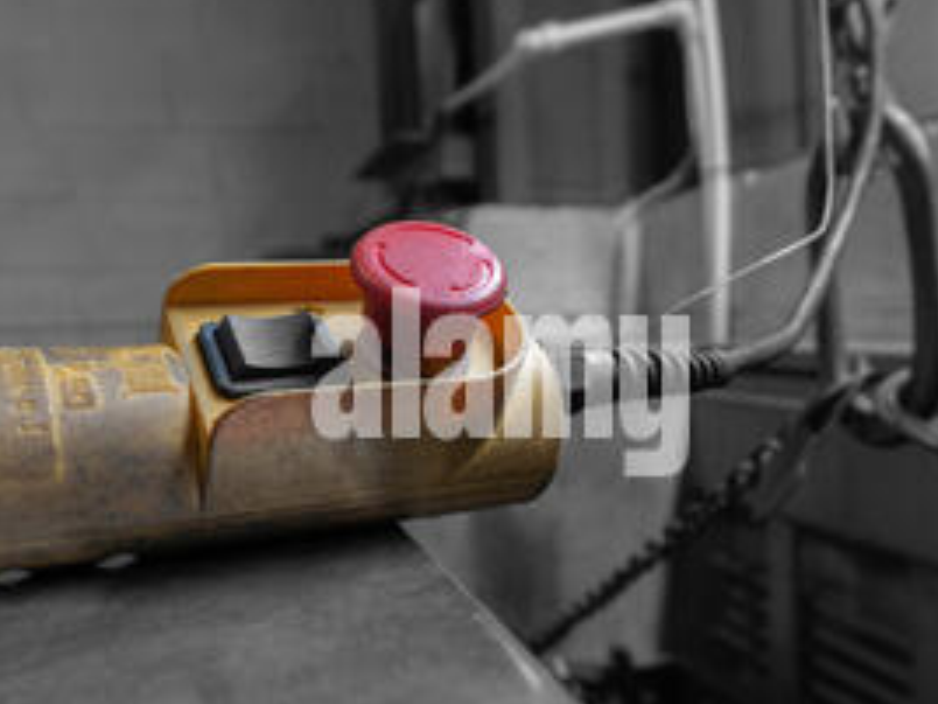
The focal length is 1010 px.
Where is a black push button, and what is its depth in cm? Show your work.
Location: (267, 352)
Endpoints: (201, 355), (341, 348)
Apparent size = sqrt((341 - 201)^2 + (355 - 348)^2) = 140 px
Real size ≈ 3.6 cm
Distance = focal length * real size / apparent size = 1010 * 3.6 / 140 = 26.0 cm
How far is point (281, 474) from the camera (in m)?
0.26
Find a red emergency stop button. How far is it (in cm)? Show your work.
Location: (425, 274)
Endpoints: (351, 264), (505, 278)
Apparent size = sqrt((505 - 351)^2 + (278 - 264)^2) = 155 px
Real size ≈ 4.0 cm
Distance = focal length * real size / apparent size = 1010 * 4.0 / 155 = 26.1 cm
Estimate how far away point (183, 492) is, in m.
0.26
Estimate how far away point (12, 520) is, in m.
0.25
